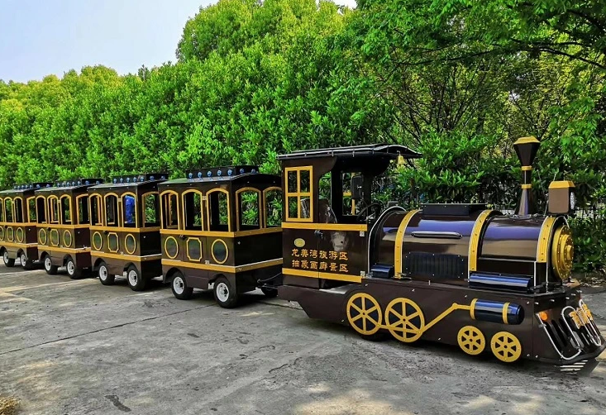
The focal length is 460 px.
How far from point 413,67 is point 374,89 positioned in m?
1.84

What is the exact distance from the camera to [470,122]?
37.6ft

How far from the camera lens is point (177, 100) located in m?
13.9

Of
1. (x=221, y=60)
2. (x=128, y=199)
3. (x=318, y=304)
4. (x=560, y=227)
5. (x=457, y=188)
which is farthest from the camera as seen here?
(x=221, y=60)

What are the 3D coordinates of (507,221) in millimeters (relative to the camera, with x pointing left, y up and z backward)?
(-2220, -157, -4975)

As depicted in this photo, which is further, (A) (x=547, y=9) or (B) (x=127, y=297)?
(B) (x=127, y=297)

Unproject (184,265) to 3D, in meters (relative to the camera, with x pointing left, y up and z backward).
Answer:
(2.13, -1.05, -8.23)

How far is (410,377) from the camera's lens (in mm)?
4457

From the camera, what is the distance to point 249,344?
5.62 meters

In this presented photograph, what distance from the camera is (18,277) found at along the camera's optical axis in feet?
37.4

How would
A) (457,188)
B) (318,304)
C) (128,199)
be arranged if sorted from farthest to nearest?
(128,199)
(457,188)
(318,304)

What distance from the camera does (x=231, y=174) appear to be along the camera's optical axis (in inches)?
303

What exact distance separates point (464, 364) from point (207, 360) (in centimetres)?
276

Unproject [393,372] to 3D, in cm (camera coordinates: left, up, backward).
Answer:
(-90, -166, -459)

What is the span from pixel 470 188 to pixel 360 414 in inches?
209

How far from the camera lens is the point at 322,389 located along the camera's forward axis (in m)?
4.23

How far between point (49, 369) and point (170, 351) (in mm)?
1282

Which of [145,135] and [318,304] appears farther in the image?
[145,135]

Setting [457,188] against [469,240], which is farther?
[457,188]

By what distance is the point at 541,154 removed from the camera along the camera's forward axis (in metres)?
7.97

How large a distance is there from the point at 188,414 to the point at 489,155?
7.59 metres

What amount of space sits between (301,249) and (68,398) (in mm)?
3290

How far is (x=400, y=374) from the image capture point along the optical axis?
4547mm
